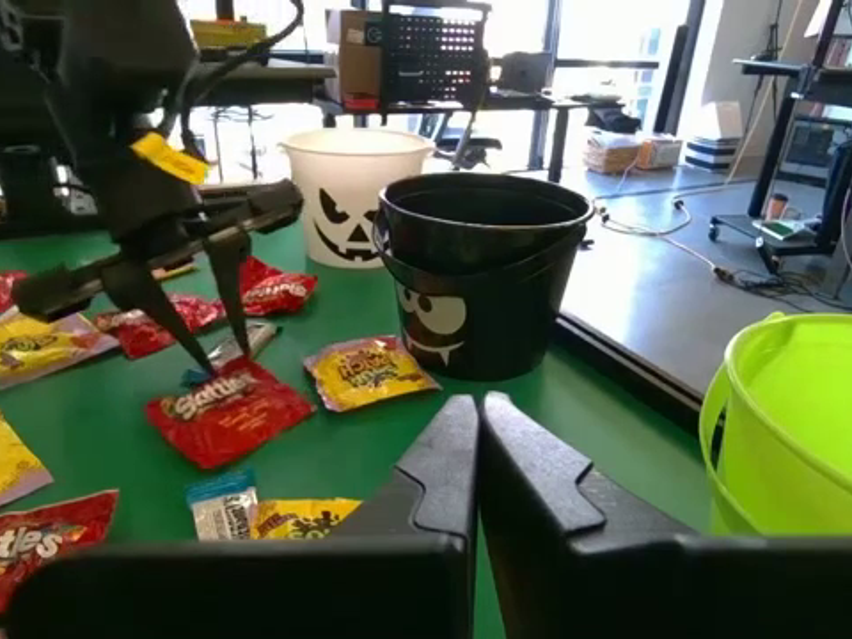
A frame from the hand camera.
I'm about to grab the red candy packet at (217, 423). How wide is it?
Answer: ~74 millimeters
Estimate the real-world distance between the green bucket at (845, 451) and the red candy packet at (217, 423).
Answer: ~323 millimeters
